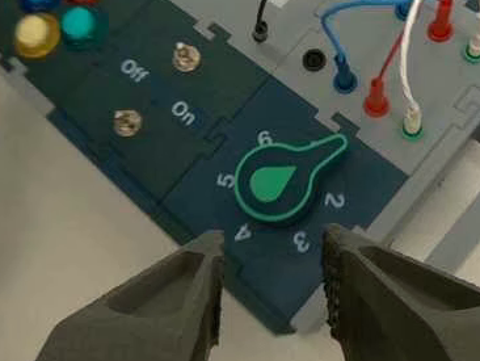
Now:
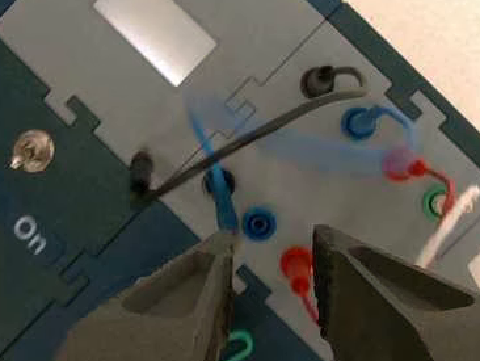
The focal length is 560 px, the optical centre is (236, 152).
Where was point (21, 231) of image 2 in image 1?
[177, 111]
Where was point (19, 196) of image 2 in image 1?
[176, 89]
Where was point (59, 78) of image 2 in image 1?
[203, 14]
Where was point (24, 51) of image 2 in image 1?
[180, 2]
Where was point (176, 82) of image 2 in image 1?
[280, 5]
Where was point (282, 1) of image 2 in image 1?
out of view
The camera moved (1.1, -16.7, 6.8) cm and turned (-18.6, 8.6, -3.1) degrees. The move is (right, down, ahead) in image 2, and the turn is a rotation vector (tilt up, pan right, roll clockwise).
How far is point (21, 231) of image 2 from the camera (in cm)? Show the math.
In image 1: (177, 111)
Lens distortion: small
With the camera's turn undone = (177, 111) rotated by (18.6, -8.6, 3.1) degrees = (88, -94)
Shift in y = -94 - 231 = -325 px
Pixels from centre = -94 - 152 = -246 px
Depth = (focal length × move down - pixels from centre × move ahead) / shift = (560 × (-16.7) - (-246) × 6.8) / (-325) = (-9352 - (-1672.8)) / (-325) = -7679.2 / (-325) = 23.6 cm
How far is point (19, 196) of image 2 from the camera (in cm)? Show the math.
In image 1: (176, 89)
Lens distortion: small
With the camera's turn undone = (176, 89) rotated by (18.6, -8.6, 3.1) degrees = (87, -121)
Shift in y = -121 - 196 = -317 px
Pixels from centre = -121 - 152 = -273 px
Depth = (focal length × move down - pixels from centre × move ahead) / shift = (560 × (-16.7) - (-273) × 6.8) / (-317) = (-9352 - (-1856.4)) / (-317) = -7495.6 / (-317) = 23.6 cm
